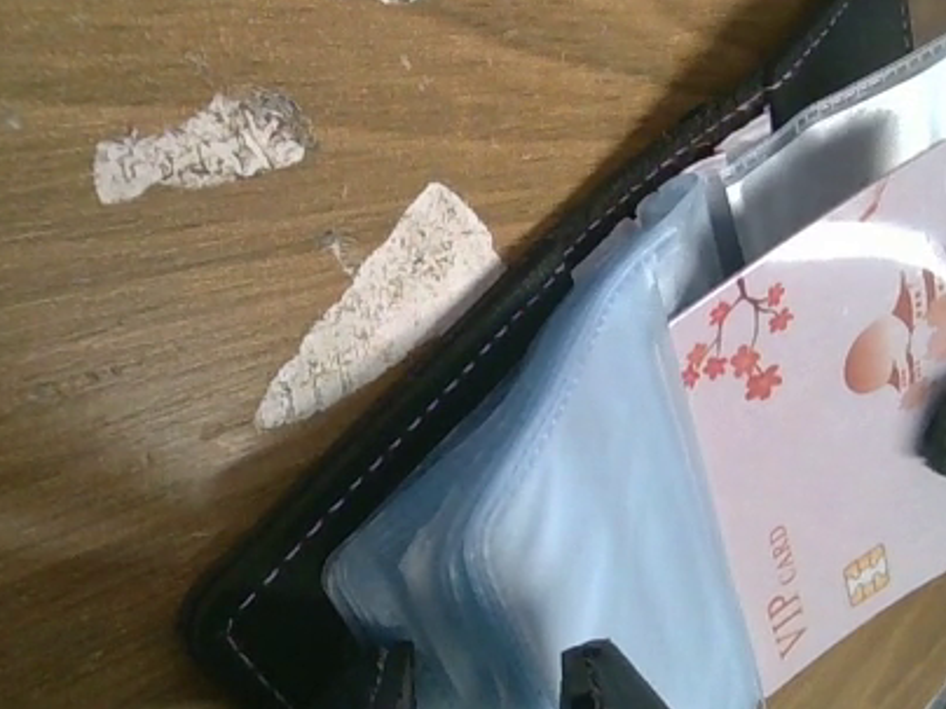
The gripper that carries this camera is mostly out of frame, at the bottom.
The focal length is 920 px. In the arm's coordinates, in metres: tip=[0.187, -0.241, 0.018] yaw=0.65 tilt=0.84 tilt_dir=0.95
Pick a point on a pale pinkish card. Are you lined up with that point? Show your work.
Pale pinkish card: at (813, 361)
Spot straight below the gripper: (486, 701)
Error right in the image ≈ 0.063 m
Error up in the image ≈ 0.026 m
Image right, in the arm's axes = (cos(yaw), sin(yaw)) = (cos(0.65), sin(0.65)) = (0.796, 0.605)
Image up, in the arm's axes = (-sin(yaw), cos(yaw)) = (-0.605, 0.796)
Move = error right × image right + error up × image up = 0.063 × (0.796, 0.605) + 0.026 × (-0.605, 0.796) = (0.034, 0.059) m
New position = tip + move = (0.187, -0.241) + (0.034, 0.059) = (0.221, -0.182) m
Length of the move = √(0.034² + 0.059²) = 0.068 m
Lined up (within 0.02 m)? 0.068 ≥ 0.02, so no
